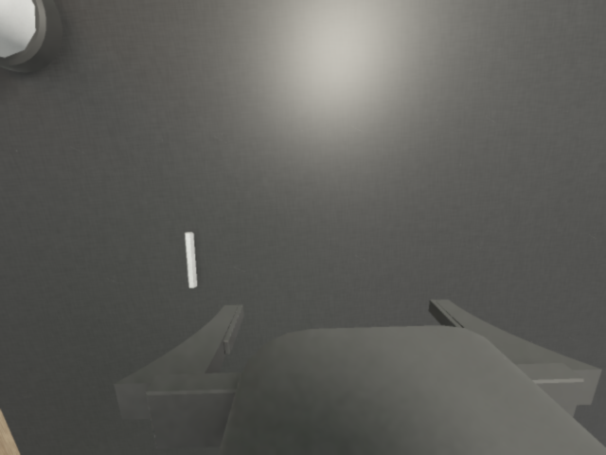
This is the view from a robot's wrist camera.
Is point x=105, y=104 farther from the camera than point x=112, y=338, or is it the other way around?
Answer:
point x=112, y=338
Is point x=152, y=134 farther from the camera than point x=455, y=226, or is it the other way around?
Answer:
point x=455, y=226
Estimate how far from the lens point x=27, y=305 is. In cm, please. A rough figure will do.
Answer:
31 centimetres
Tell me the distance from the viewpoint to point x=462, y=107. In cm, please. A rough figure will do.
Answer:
28 centimetres
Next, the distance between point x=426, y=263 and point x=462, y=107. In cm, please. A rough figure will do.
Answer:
19 centimetres
